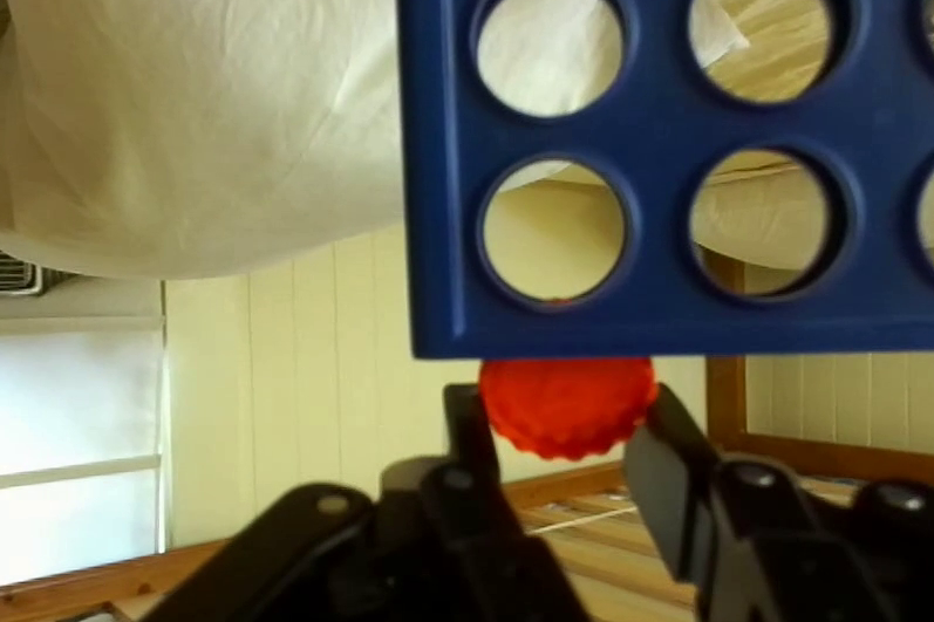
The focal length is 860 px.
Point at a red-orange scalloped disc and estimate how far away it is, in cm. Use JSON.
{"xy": [567, 409], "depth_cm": 15.5}
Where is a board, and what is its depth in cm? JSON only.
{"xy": [656, 124], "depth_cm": 14.3}
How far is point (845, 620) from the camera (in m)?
0.09
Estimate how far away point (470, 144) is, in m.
0.14
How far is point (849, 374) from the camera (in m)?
1.81
